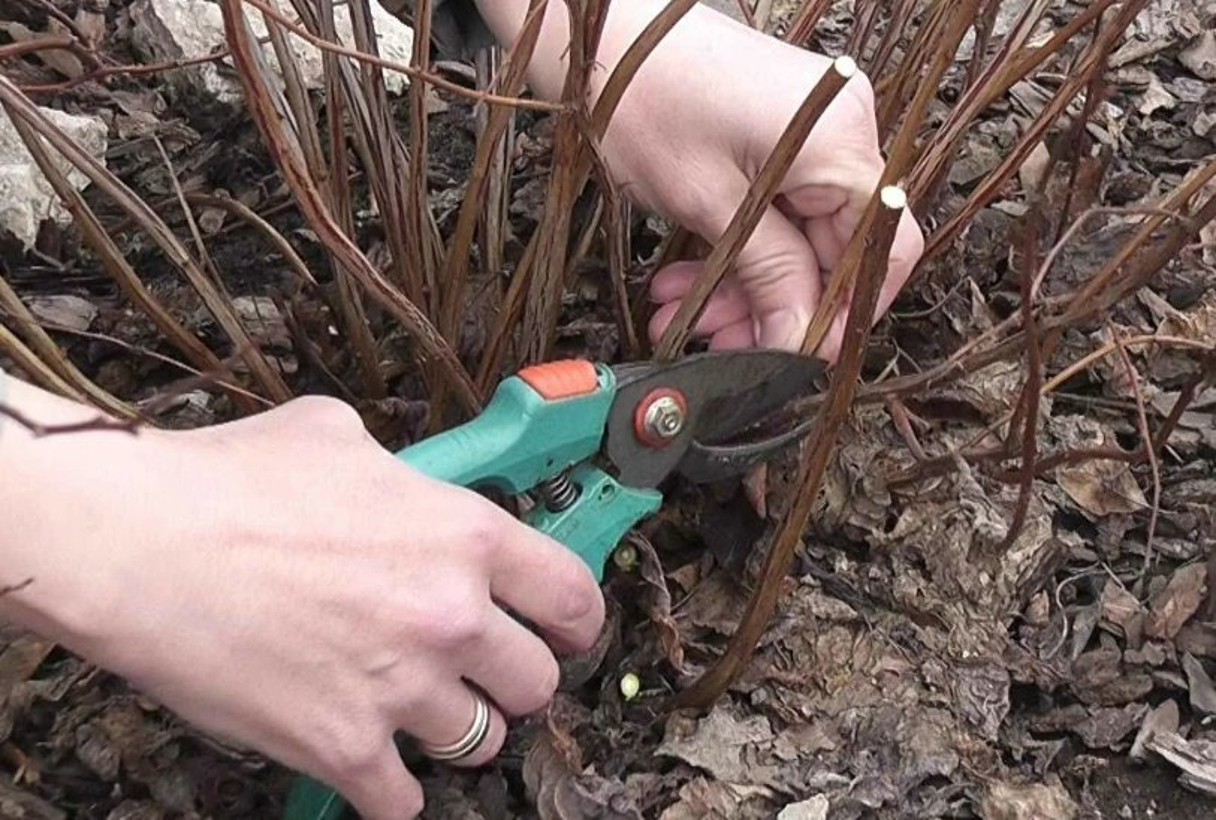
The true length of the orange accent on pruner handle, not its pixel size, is 23 millimetres.
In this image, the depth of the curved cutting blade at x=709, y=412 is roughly 763 millimetres.
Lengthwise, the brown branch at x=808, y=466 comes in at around 166 millimetres.
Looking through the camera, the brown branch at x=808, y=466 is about 708 millimetres away.
